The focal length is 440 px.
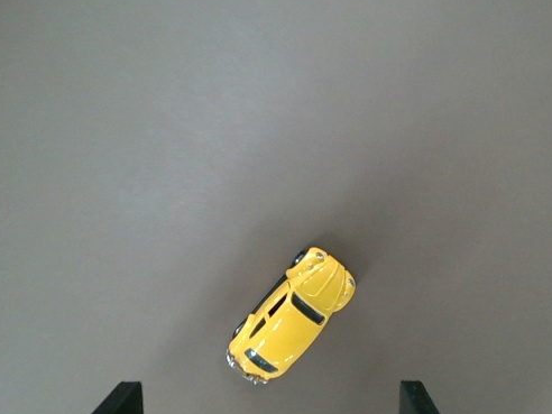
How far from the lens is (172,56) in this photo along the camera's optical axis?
1.011 ft

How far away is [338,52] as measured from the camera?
0.312m

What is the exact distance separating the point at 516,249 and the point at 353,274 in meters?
0.131

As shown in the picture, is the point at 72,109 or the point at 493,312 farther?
the point at 493,312

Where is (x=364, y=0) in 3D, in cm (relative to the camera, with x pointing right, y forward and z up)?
(6.3, 30.9, 14.6)

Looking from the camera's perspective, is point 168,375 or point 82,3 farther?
point 168,375

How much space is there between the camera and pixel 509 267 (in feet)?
1.084

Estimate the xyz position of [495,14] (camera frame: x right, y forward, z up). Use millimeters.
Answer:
(161, 314, 141)

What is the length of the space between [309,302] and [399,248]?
0.084m

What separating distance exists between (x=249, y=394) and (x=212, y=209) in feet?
0.480

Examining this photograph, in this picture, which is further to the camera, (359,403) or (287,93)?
(359,403)

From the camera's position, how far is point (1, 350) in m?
0.321

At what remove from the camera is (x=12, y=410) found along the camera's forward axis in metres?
0.325

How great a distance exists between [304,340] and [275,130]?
150 millimetres

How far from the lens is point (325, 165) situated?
319 millimetres

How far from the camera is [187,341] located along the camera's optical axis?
0.327m

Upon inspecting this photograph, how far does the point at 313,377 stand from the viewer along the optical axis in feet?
1.093

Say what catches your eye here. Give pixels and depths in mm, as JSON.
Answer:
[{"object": "yellow beetle car", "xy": [291, 314], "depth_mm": 293}]
